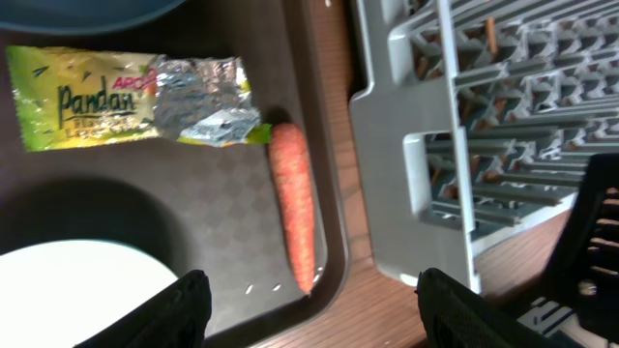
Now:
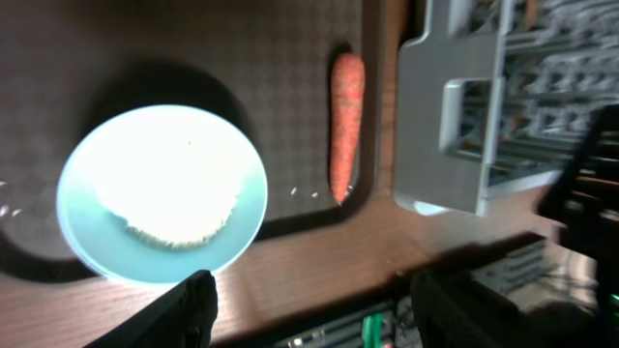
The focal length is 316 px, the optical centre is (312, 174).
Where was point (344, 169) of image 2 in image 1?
[304, 255]
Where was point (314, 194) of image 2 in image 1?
[276, 287]
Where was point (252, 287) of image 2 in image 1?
out of view
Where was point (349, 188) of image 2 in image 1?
[319, 270]
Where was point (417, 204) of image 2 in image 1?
[402, 276]
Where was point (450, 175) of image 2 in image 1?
[430, 245]
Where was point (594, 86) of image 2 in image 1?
[587, 95]
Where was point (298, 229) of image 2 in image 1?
[262, 334]
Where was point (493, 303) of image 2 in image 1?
out of view
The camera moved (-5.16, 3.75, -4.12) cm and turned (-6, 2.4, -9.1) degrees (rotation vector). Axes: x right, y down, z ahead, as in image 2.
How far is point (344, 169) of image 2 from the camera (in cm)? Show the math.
Match in image 1: (304, 255)
Lens distortion: small
With the camera's turn undone = (304, 255) rotated by (6, -2.4, 9.1) degrees = (281, 218)
Parallax in x = 281 - 344 = -63 px
Pixels from centre = 281 - 312 = -31 px
Depth = (focal length * move right - pixels from centre * move ahead) / parallax = (316 * (-5.16) - (-31) * (-4.12)) / (-63) = (-1630.56 - 127.72) / (-63) = -1758.28 / (-63) = 27.9 cm
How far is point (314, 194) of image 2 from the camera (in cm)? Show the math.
Match in image 1: (276, 287)
Lens distortion: small
With the camera's turn undone = (276, 287) rotated by (6, -2.4, 9.1) degrees = (249, 244)
Parallax in x = 249 - 314 = -65 px
Pixels from centre = 249 - 312 = -63 px
Depth = (focal length * move right - pixels from centre * move ahead) / parallax = (316 * (-5.16) - (-63) * (-4.12)) / (-65) = (-1630.56 - 259.56) / (-65) = -1890.12 / (-65) = 29.1 cm
